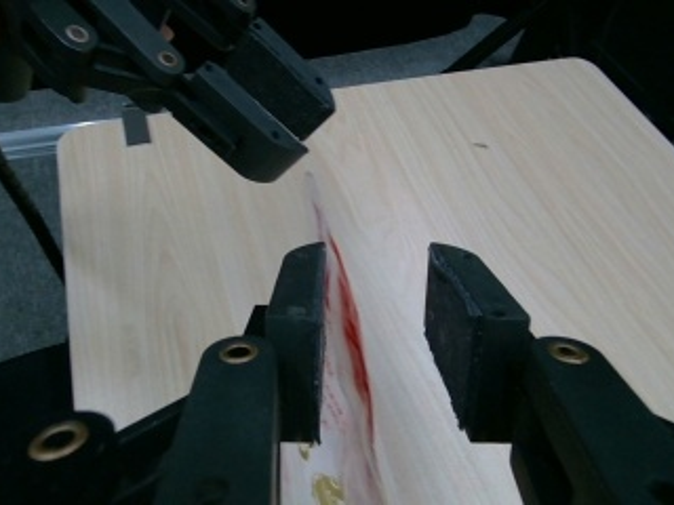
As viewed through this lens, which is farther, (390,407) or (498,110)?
(498,110)

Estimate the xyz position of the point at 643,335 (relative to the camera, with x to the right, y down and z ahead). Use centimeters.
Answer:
(24.2, 6.6, 35.8)

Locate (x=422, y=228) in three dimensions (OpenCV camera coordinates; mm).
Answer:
(72, -21, 390)

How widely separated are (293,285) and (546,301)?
0.330m

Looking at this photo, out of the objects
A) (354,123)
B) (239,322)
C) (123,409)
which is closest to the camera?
(123,409)

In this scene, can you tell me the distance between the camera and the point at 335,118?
45.0cm

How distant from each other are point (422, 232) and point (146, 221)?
0.738ft

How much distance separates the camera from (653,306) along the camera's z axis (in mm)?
374

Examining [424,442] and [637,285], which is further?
[637,285]

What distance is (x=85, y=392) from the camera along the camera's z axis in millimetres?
291

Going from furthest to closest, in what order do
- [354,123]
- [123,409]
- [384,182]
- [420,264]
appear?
1. [354,123]
2. [384,182]
3. [420,264]
4. [123,409]

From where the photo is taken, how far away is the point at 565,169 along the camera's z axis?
0.448 m

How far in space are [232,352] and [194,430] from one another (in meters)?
0.017

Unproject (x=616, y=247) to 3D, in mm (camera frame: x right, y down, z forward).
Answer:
(247, -5, 402)

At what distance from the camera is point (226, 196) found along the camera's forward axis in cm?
38.5

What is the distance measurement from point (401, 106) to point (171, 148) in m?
0.230

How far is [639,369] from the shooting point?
34.2cm

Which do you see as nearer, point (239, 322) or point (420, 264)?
point (239, 322)

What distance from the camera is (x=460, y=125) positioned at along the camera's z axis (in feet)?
1.526

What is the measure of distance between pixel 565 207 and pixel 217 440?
43.7cm

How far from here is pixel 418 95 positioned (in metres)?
0.482

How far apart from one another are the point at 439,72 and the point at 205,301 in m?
1.336

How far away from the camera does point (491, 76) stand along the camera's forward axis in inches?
20.24
